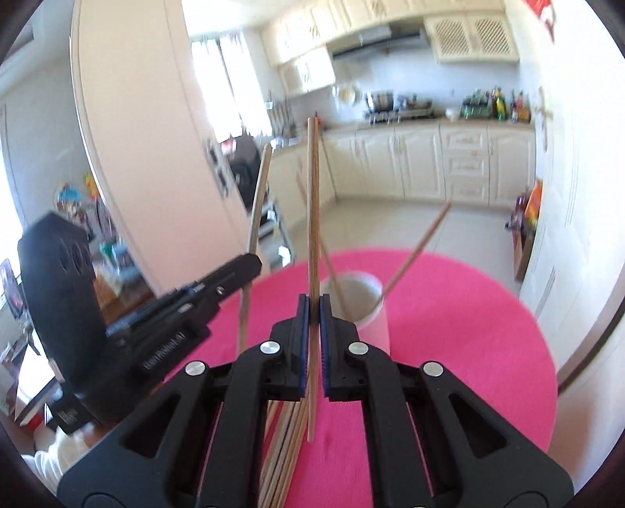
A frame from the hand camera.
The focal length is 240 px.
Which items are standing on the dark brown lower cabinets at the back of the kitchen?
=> The lower cabinets are cream or off-white rather than dark brown, and pots and bottles stand on the counter above them.
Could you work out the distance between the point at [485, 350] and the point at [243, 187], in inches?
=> Straight line: 38.0 inches.
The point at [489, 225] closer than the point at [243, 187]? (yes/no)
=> no
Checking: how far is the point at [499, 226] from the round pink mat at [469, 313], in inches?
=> approx 68.0 inches
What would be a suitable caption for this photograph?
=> A black gripper holds a thin wooden stick upright above a table, with a kitchen in the background.
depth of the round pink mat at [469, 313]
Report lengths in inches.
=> 10.6 inches, roughly.
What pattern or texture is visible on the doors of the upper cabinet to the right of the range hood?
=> A lattice or woven pattern
